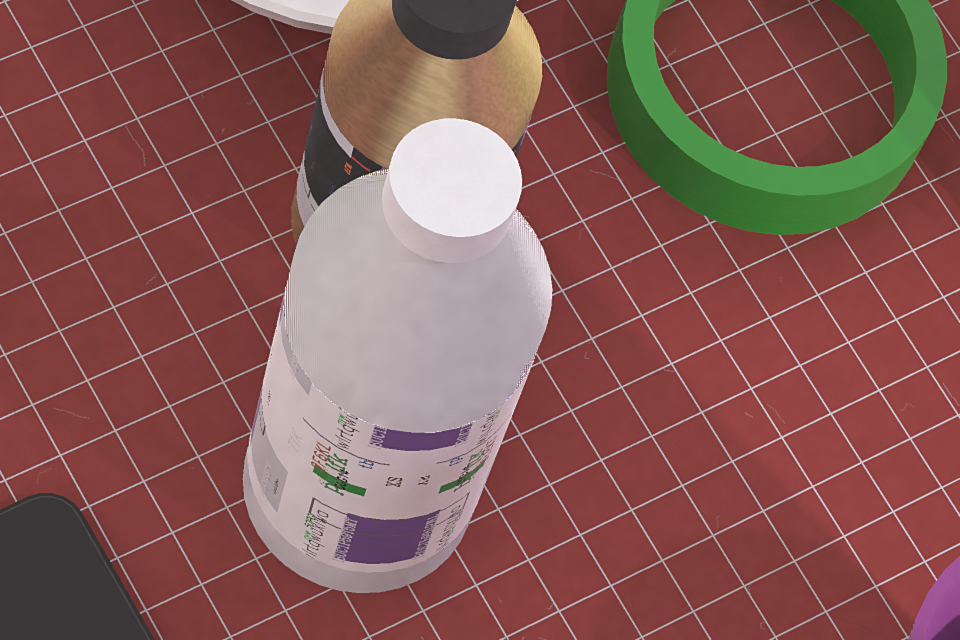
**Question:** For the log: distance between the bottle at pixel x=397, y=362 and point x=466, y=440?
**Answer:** 0.043 m

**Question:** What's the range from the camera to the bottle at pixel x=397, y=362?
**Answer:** 0.828 m

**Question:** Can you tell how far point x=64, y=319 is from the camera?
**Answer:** 0.964 m

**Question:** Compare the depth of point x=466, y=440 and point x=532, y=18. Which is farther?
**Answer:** Point x=532, y=18

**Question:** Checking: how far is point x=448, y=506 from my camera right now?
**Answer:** 0.903 m

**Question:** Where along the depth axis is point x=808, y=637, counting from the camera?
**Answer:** 0.957 m

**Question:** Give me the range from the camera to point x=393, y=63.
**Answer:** 0.890 m

